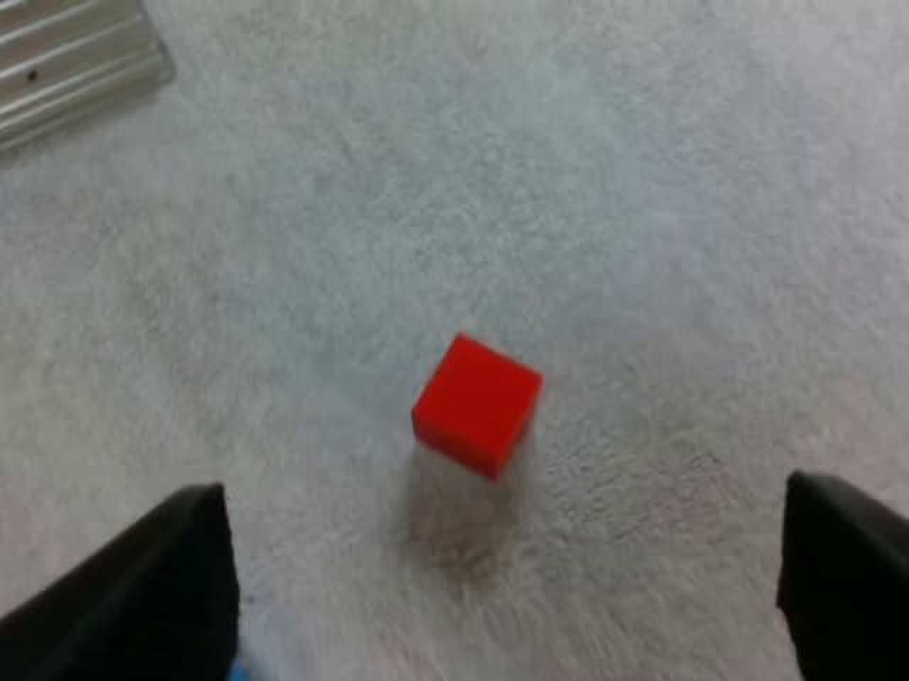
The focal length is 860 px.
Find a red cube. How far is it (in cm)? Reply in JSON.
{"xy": [479, 402], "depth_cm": 32.2}
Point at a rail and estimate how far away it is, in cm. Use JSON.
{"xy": [71, 58], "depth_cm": 41.9}
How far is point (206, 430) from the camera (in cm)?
36.3
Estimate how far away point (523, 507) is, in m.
0.352
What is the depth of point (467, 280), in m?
0.390
